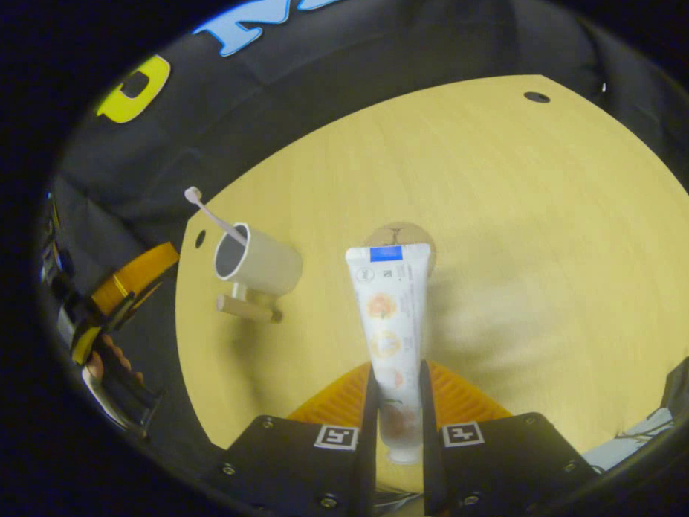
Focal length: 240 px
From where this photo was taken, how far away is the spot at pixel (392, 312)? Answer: 10.4 cm
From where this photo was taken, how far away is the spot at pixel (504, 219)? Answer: 22.0 cm
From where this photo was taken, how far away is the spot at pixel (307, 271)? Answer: 33.2 cm
